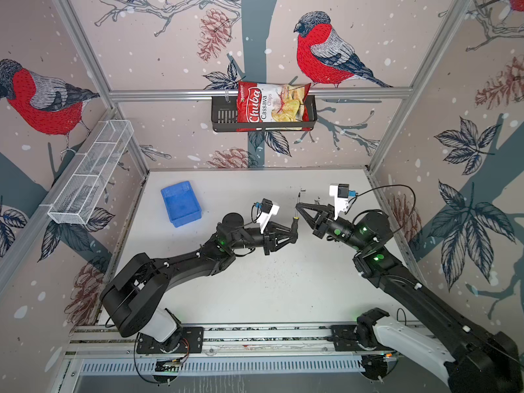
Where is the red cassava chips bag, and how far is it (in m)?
(256, 102), 0.887 m
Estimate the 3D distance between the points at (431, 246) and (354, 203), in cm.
53.6
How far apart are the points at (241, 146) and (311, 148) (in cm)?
35.1
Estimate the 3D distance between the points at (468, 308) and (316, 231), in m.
0.579
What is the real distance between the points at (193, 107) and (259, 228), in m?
0.629
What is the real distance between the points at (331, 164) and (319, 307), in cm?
73.3
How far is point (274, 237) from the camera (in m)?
0.663
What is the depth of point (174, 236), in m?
0.990
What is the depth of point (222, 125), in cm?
94.4
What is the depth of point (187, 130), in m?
1.100
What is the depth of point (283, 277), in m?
0.878
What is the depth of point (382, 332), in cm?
61.9
